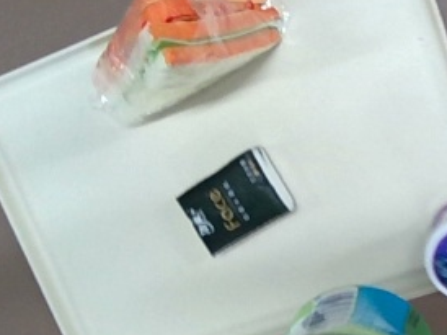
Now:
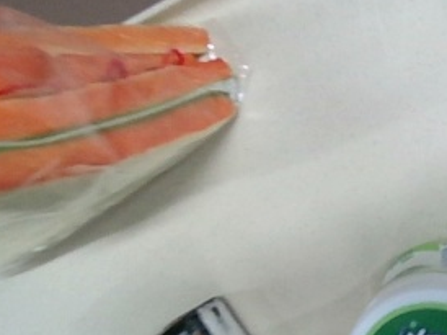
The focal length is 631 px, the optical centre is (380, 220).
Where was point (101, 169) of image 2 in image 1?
[220, 60]
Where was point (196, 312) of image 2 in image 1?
[250, 151]
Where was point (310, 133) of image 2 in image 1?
[321, 55]
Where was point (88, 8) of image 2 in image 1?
out of view
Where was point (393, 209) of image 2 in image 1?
[365, 103]
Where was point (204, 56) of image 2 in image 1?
[264, 5]
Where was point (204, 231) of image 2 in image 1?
[255, 107]
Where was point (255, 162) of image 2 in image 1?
[288, 69]
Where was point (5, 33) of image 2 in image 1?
out of view
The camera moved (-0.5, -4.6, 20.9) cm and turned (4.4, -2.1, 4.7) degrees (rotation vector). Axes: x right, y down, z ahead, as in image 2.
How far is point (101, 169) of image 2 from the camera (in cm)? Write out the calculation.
Same point in image 1: (220, 60)
Lens distortion: small
With the camera's turn undone = (220, 60) rotated by (-4.4, 2.1, -4.7) degrees = (236, 124)
Shift in x = 236 − 101 = 135 px
Pixels from centre = 236 − 380 = -144 px
Depth = (focal length × move right − pixels from centre × move ahead) ÷ shift = (631 × (-0.5) − (-144) × 20.9) ÷ 135 = (-315.5 − (-3009.6)) ÷ 135 = 2694.1 ÷ 135 = 20.0 cm
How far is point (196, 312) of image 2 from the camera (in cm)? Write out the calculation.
Same point in image 1: (250, 151)
Lens distortion: small
With the camera's turn undone = (250, 151) rotated by (-4.4, 2.1, -4.7) degrees = (271, 210)
Shift in y = 210 − 312 = -102 px
Pixels from centre = 210 − 220 = -10 px
Depth = (focal length × move down − pixels from centre × move ahead) ÷ shift = (631 × (-4.6) − (-10) × 20.9) ÷ (-102) = (-2902.6 − (-209)) ÷ (-102) = -2693.6 ÷ (-102) = 26.4 cm
